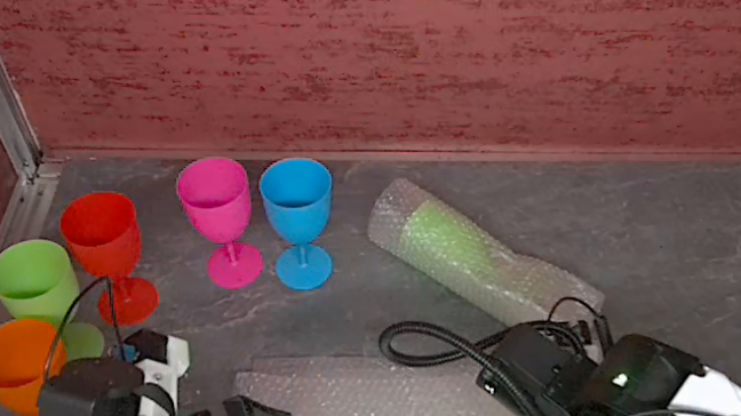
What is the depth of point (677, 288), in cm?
109.1
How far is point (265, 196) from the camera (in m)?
0.971
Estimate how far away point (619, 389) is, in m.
0.552
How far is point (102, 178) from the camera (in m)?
1.206
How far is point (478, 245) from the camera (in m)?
1.041
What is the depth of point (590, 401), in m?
0.549
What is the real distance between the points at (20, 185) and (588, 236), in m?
0.852
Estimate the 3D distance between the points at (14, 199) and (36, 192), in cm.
5.0
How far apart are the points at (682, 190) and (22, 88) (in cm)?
96.0
